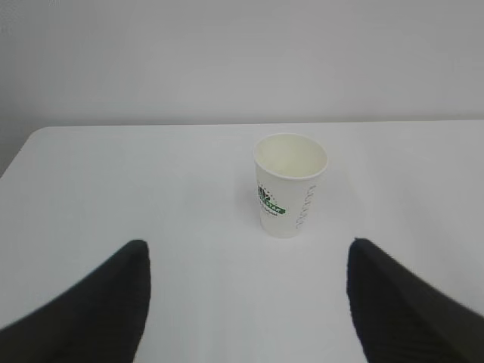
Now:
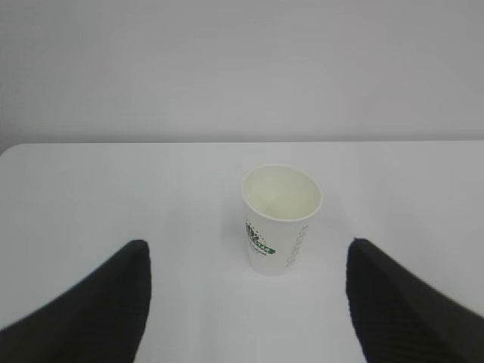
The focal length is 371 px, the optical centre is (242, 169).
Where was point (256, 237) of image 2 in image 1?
[268, 198]
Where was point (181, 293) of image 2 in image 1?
[198, 252]
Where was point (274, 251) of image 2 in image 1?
[284, 211]
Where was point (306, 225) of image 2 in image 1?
[314, 185]
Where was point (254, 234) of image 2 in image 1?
[266, 195]
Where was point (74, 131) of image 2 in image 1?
[94, 114]
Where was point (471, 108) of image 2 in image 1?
[473, 85]
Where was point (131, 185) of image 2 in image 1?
[149, 161]
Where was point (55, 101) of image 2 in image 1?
[77, 85]
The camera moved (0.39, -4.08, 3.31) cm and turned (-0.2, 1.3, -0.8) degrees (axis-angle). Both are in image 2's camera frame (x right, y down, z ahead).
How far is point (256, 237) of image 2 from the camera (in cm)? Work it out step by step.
Same point in image 1: (268, 198)
Lens distortion: small
With the camera's turn undone = (268, 198) rotated by (0.2, -1.3, 0.8) degrees = (259, 197)
Disparity in y = 197 - 237 = -40 px
Pixels from centre = 197 - 169 = 28 px
Depth = (focal length · move down - pixels from centre · move ahead) / disparity = (371 · (-4.08) - 28 · 3.31) / (-40) = (-1513.68 - 92.68) / (-40) = -1606.36 / (-40) = 40.2 cm
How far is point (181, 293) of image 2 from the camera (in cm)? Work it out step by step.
Same point in image 1: (198, 252)
Lens distortion: small
With the camera's turn undone = (198, 252) rotated by (0.2, -1.3, 0.8) degrees = (188, 250)
Disparity in y = 250 - 293 = -43 px
Pixels from centre = 250 - 169 = 81 px
Depth = (focal length · move down - pixels from centre · move ahead) / disparity = (371 · (-4.08) - 81 · 3.31) / (-43) = (-1513.68 - 268.11) / (-43) = -1781.79 / (-43) = 41.4 cm
